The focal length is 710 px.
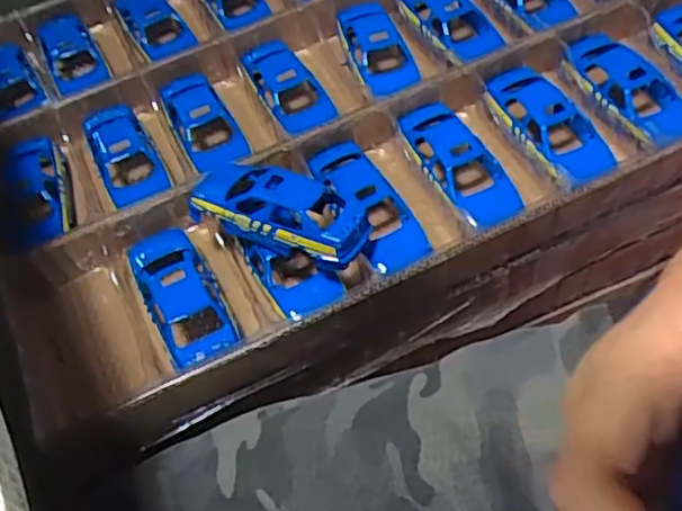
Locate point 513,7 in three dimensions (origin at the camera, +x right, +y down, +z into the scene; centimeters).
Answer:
(15.8, -22.7, 65.2)

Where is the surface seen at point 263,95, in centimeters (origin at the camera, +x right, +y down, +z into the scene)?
(-7.1, -14.7, 65.2)

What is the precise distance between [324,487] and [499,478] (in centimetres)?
9.8

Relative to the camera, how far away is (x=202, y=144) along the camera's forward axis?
2.048 feet

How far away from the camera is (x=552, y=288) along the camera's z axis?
1.913 feet

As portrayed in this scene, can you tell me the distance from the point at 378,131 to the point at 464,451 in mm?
296

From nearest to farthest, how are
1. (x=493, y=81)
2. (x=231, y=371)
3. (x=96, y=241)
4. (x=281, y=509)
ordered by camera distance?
(x=281, y=509)
(x=231, y=371)
(x=96, y=241)
(x=493, y=81)

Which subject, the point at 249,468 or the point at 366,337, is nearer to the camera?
the point at 249,468

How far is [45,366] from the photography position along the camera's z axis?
1.629 feet

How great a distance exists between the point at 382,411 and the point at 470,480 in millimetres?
65

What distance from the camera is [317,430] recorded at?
1.418 feet

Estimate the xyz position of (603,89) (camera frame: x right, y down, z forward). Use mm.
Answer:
(217, -137, 587)

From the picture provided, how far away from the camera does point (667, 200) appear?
22.30 inches

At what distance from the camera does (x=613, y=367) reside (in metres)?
0.173

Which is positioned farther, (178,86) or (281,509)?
(178,86)

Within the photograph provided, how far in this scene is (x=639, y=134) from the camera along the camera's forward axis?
560 millimetres

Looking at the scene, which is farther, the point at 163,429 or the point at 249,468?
the point at 163,429

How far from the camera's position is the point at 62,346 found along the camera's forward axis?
1.719 feet

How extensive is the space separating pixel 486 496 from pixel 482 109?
0.339 metres

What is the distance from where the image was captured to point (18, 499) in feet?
0.758

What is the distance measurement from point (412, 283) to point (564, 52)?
0.262m

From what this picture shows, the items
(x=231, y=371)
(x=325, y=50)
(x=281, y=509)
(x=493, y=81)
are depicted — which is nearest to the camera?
(x=281, y=509)

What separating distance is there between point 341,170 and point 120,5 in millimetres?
317
